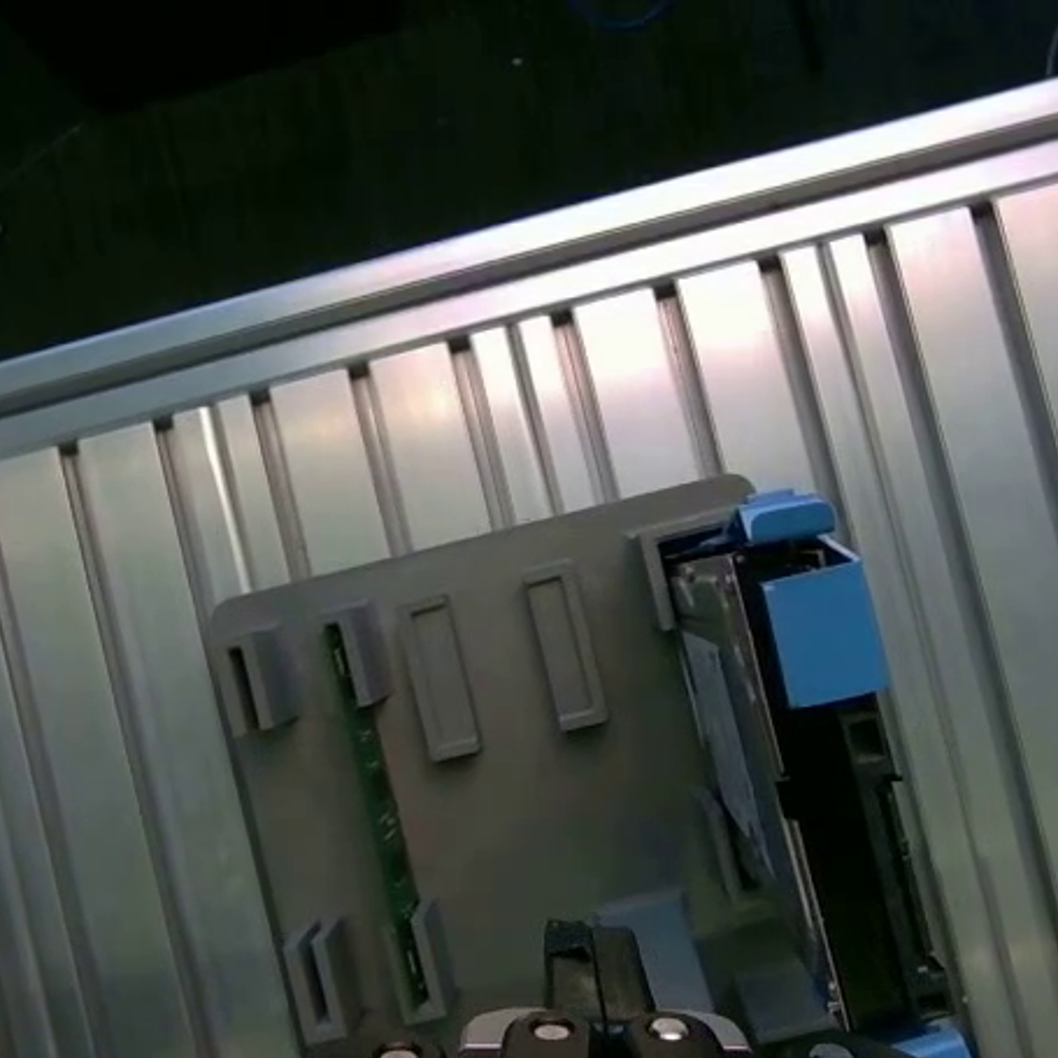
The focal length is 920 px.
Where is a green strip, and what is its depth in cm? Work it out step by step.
Position in the image: (403, 901)
Endpoints: (341, 630), (424, 1000)
Apparent span = sqrt((424 - 341)^2 + (1000 - 630)^2) = 379 px
True span: about 13.2 cm
Distance from the camera = focal length * true span / apparent span = 920 * 13.2 / 379 = 32.0 cm
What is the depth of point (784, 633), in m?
0.18
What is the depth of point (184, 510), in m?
0.35
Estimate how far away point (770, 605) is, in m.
0.18
